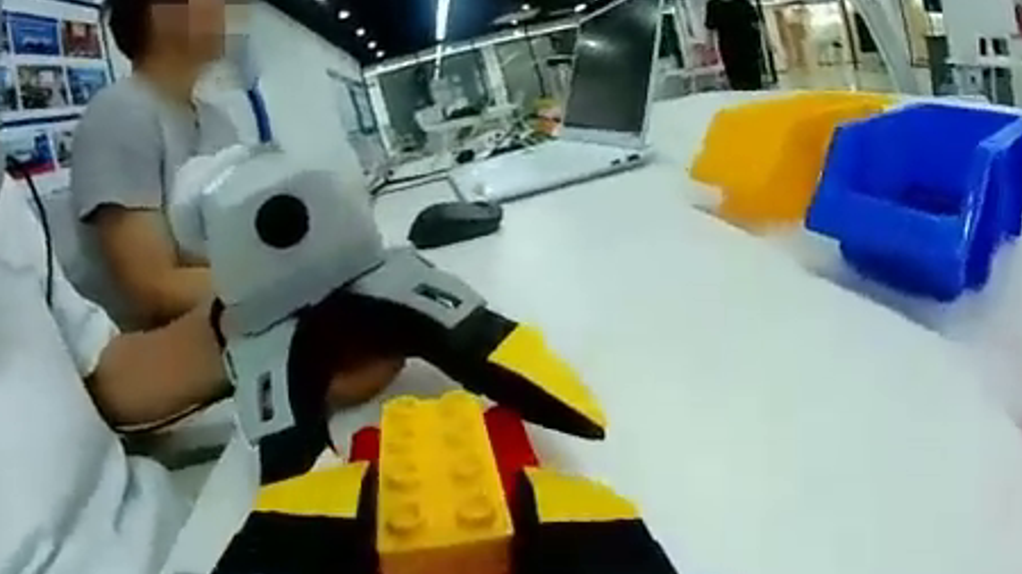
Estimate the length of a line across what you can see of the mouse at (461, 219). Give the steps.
Real span: about 9.5 cm
Endpoints: (410, 232), (500, 210)
Span in pixels = sqrt((500 - 410)^2 + (232 - 210)^2) = 93 px
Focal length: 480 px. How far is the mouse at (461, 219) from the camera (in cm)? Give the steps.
Depth = focal length * real span / span in pixels = 480 * 9.5 / 93 = 49.0 cm
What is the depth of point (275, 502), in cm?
8.5
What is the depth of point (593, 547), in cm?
7.2
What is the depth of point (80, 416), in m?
0.263
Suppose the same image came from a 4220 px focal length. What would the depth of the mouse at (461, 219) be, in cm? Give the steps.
Depth = focal length * real span / span in pixels = 4220 * 9.5 / 93 = 431.1 cm
